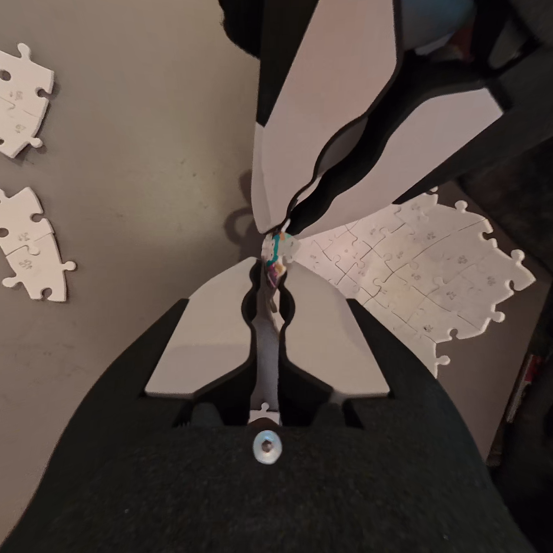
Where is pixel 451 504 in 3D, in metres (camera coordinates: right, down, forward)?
(0.030, 0.039, 0.042)

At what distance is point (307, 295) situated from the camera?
0.316 ft

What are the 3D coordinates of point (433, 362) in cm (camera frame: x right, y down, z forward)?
(9.5, 5.2, 15.0)

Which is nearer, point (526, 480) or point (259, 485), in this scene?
point (259, 485)

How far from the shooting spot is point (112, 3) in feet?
0.527

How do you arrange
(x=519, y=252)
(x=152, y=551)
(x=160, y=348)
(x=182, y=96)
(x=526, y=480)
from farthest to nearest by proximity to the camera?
(x=526, y=480), (x=182, y=96), (x=519, y=252), (x=160, y=348), (x=152, y=551)

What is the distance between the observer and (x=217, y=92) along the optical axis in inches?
7.11

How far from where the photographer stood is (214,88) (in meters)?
0.180

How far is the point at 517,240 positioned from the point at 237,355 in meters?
0.343

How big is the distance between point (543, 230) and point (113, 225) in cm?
37.4

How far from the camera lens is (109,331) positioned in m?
0.153

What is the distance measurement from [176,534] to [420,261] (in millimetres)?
188

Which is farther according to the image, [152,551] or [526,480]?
[526,480]

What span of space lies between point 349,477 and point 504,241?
336 millimetres

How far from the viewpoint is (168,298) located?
0.165m

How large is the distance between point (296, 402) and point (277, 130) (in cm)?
8.6

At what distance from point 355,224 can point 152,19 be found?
0.202 meters

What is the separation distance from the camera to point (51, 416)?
141mm

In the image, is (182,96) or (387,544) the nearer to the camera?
(387,544)

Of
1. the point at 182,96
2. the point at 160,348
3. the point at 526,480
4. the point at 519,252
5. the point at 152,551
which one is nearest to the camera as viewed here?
the point at 152,551

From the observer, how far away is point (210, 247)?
0.175m

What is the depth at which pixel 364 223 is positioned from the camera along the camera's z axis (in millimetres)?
183

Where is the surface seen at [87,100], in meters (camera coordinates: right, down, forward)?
(-0.121, -0.113, 0.154)
